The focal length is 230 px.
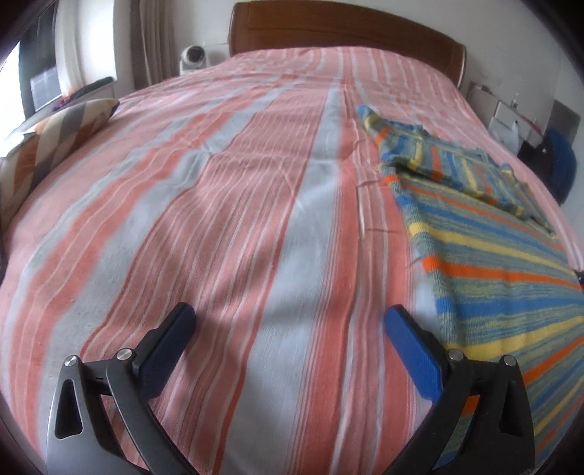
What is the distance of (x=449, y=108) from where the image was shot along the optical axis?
2.567 ft

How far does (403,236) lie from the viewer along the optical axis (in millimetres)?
138

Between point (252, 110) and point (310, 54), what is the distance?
135.1cm

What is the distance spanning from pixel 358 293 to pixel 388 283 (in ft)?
0.065

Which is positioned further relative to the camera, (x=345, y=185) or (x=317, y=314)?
(x=345, y=185)

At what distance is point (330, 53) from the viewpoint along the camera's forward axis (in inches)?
41.82

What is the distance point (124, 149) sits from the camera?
0.658 feet

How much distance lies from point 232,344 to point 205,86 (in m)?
0.611

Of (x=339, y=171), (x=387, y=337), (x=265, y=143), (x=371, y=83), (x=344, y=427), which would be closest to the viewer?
(x=344, y=427)

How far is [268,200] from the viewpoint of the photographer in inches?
5.92

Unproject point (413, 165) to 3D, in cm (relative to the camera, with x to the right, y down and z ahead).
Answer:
(12.5, -7.8, 19.6)

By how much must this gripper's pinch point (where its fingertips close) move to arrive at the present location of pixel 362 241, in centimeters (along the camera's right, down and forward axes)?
(4.4, -3.5, 0.0)

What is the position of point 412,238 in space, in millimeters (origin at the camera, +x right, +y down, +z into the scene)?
(83, -3, 137)

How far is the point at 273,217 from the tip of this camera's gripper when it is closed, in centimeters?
5.2

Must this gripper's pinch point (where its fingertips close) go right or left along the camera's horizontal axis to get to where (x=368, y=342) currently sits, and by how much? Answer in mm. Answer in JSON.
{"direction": "right", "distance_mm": 36}

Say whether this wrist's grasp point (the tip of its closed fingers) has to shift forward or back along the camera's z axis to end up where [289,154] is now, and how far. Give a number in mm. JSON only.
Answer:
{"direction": "forward", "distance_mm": 69}

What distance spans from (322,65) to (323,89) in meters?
0.895

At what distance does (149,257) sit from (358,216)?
0.133 m

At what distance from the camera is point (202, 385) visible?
7.3 centimetres

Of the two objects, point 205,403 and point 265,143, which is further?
point 265,143

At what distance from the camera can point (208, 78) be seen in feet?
1.803

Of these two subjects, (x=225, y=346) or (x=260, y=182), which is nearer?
(x=225, y=346)

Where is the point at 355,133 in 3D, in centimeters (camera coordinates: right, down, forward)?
(8.2, -13.6, 25.3)

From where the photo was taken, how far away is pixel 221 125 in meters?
0.240

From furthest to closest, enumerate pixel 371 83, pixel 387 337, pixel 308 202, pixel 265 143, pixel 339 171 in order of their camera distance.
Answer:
pixel 371 83, pixel 265 143, pixel 339 171, pixel 308 202, pixel 387 337

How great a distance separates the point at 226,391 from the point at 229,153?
0.616 feet

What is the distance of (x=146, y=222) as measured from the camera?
12.7 centimetres
